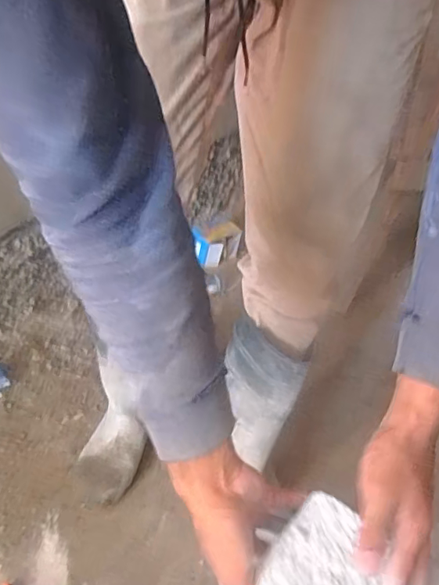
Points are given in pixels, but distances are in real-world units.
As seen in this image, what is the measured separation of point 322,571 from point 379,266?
0.914 metres

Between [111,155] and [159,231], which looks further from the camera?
[159,231]

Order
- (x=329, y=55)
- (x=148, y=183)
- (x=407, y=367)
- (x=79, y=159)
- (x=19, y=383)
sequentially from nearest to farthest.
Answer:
(x=79, y=159) < (x=148, y=183) < (x=407, y=367) < (x=329, y=55) < (x=19, y=383)

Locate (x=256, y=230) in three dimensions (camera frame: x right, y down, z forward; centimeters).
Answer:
(4.3, -6.6, 61.0)

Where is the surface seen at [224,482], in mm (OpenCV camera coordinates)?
(5, 159, 393)

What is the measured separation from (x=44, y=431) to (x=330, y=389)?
0.638m

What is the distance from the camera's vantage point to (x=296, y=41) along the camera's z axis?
1.784ft

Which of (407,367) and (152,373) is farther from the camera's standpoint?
(407,367)

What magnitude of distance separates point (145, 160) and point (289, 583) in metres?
0.355

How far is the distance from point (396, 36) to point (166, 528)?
0.754 m

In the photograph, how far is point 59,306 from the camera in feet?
3.907

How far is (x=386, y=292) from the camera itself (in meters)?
1.202

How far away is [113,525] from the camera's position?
81.0 centimetres

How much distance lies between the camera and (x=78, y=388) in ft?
3.447

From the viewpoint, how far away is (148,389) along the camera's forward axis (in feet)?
1.232

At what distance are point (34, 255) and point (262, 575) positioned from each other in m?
0.858

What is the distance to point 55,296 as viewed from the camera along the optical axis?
1188mm

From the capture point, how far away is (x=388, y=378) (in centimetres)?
111.6

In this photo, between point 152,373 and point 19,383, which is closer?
point 152,373

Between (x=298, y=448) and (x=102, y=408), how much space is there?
1.459ft

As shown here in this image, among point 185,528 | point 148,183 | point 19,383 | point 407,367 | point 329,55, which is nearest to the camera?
point 148,183

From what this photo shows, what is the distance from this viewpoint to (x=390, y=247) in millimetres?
1217

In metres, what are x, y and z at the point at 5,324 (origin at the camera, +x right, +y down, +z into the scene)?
(-0.464, 0.077, 1.085)
